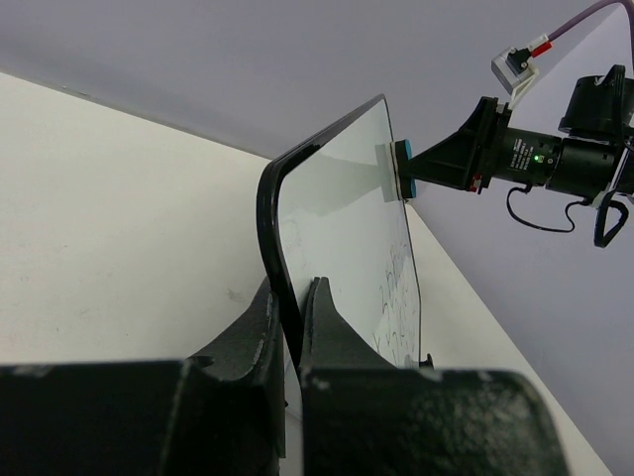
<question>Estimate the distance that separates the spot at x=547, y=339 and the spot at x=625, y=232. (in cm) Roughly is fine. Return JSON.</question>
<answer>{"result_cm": 24}</answer>
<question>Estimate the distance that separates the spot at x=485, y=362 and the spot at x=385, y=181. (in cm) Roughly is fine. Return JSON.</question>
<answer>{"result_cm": 42}</answer>
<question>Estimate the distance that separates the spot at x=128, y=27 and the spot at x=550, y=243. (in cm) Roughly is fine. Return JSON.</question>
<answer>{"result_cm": 81}</answer>
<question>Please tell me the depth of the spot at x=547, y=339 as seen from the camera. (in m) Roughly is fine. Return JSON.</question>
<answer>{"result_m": 0.77}</answer>
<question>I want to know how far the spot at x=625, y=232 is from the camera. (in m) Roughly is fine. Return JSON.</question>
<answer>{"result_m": 0.70}</answer>
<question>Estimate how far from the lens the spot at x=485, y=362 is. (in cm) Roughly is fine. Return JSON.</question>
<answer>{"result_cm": 63}</answer>
